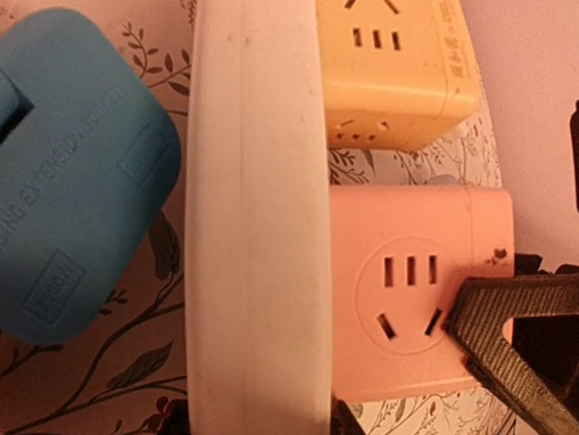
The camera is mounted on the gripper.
**How much distance separates the camera from the spot at pixel (x=34, y=64)? A rough figure will do.**
Maybe 63 mm.

**For this image, determine the depth of the blue folding adapter at (x=47, y=170). A rough figure will do.**
67 mm from the camera.

**What's the depth of the strip at (x=257, y=239) in this frame? A rough figure will do.**
Close to 75 mm.

**Can you tell how far the pink plug at (x=412, y=294) is from the camera? A rough figure will do.**
Maybe 97 mm.

**how far away is the spot at pixel (x=204, y=59) from the camera in this shot
A rough figure will do.**
The camera is 80 mm from the spot at pixel (x=204, y=59).

**What's the range from the camera to the spot at pixel (x=400, y=223)? A rough figure will do.**
About 98 mm.

**Taking depth into account, what's the distance between the blue folding adapter at (x=47, y=170) and the strip at (x=257, y=239)? A rough figure will do.**
approx 45 mm

